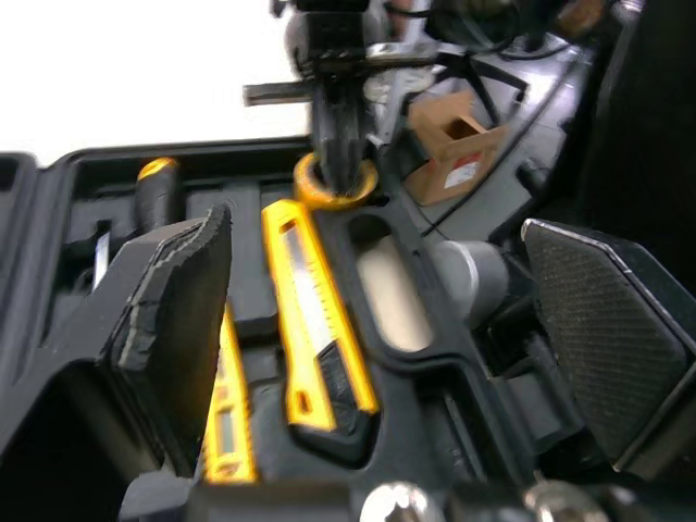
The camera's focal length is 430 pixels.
Operator: Estimate how far the point at (352, 294) lies from the point at (446, 160) in the physical scene. [m]
Robot: Approximately 1.109 metres
Operator: Camera-to-point at (352, 294) range? [m]
Robot: Approximately 0.236 metres
Operator: How much distance separates the camera from the point at (134, 176)? [m]
Robot: Approximately 0.276 metres
Operator: I need to know: is the point at (636, 399) over 0.03 metres from the camera? Return a boolean.
Robot: True
Operator: What's the depth of the point at (88, 213) in this frame? [m]
Robot: Approximately 0.245 metres
